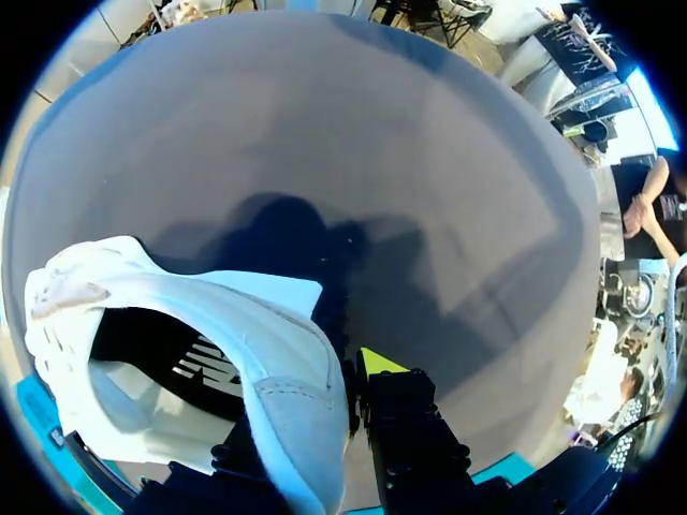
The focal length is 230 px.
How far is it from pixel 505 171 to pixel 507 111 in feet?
0.360

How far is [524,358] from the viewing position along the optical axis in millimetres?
203

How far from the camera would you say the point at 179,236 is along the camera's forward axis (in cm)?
13.3

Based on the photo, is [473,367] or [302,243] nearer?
[302,243]

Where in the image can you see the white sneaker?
(214, 323)

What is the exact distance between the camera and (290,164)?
0.479ft

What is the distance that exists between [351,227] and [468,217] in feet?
0.350

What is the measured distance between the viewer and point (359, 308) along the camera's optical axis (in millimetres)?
158

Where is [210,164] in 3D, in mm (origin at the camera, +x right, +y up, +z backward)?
(-96, 72, -135)

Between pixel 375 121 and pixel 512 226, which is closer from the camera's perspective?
pixel 375 121

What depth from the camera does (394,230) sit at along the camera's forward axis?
16.1 cm

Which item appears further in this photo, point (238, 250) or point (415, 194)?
point (415, 194)

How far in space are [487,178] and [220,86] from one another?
26.2 cm

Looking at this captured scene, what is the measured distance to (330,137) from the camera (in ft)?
0.492

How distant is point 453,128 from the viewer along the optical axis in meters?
0.170

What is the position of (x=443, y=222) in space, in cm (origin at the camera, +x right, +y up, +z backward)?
(8.3, 3.2, -16.9)

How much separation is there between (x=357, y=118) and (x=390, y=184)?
6.0 cm

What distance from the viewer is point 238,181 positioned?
140mm
